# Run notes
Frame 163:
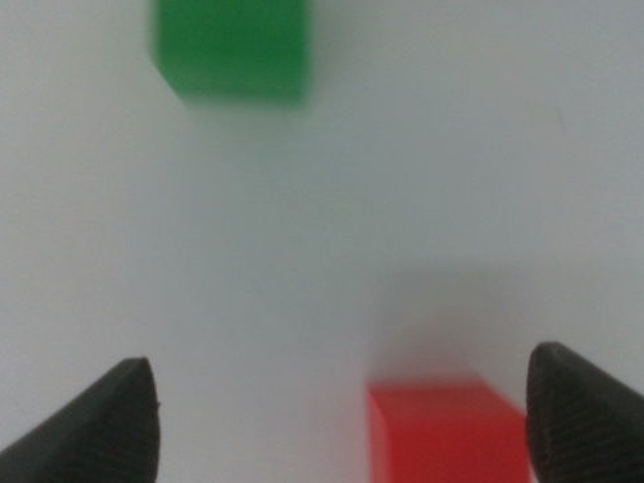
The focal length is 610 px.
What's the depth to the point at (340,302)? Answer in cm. 23.3
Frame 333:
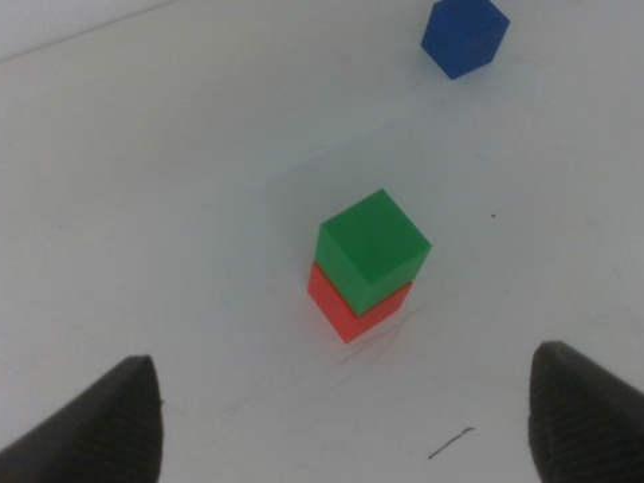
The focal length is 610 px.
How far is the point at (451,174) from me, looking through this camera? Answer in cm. 51.3
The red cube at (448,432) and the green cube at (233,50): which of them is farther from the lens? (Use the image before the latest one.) green cube
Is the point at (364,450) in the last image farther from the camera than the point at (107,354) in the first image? yes
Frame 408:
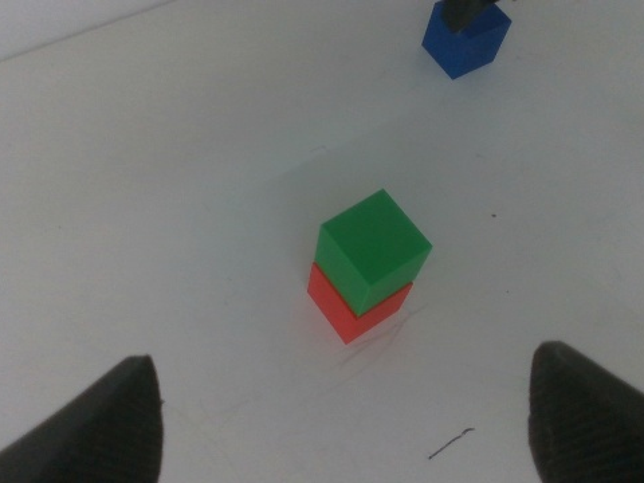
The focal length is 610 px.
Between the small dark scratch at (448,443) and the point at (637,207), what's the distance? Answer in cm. 26.6
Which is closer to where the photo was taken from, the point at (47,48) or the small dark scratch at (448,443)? small dark scratch at (448,443)
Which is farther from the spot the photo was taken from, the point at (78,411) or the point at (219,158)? point at (219,158)
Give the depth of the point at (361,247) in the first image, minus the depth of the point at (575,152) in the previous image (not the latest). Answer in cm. -30.5
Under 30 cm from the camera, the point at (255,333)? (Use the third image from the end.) yes
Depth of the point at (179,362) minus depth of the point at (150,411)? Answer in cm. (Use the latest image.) 30.2
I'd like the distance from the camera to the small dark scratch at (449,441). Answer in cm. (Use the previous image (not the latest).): 40.3
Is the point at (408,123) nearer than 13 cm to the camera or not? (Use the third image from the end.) no
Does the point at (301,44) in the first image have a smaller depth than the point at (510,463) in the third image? yes
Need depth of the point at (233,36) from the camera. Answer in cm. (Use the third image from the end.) 19.9
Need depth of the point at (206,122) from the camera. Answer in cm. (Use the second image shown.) 52.0
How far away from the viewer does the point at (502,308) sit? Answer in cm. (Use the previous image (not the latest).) 45.4
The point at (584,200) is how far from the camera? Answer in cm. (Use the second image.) 51.1
